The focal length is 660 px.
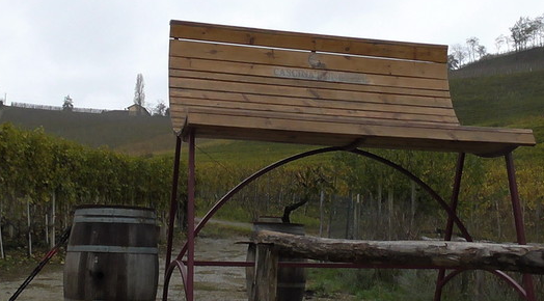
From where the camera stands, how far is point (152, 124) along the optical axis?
59608 millimetres

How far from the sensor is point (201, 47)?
6279mm

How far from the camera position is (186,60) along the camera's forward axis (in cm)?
616

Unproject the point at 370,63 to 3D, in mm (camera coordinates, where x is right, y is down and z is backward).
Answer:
(994, -880, -6727)

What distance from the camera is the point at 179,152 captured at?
5.86m

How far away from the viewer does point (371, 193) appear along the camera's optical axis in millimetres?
16056

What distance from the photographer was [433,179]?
15220mm

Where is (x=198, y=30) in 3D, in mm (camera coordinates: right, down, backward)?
(-704, -1153, -6318)

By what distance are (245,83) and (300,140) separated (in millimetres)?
908

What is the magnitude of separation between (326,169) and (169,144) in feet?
97.0

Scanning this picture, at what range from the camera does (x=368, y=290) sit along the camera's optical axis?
9.24m

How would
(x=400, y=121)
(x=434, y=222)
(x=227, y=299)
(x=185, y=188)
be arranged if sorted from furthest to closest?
(x=185, y=188) > (x=434, y=222) > (x=227, y=299) > (x=400, y=121)

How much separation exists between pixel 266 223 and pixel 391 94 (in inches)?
75.6

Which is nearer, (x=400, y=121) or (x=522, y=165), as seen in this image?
(x=400, y=121)

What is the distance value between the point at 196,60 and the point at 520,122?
45.1 meters

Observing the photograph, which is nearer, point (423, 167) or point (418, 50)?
point (418, 50)

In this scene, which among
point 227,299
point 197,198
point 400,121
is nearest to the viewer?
point 400,121

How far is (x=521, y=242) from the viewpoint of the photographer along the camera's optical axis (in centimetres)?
550

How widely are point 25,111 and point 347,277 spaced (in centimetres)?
5231

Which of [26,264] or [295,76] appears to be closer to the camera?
[295,76]

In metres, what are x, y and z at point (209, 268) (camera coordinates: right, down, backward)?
(-1.24, 2.33, -12.98)

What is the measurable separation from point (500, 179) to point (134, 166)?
1336 cm

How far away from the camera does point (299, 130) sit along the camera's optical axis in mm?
5015
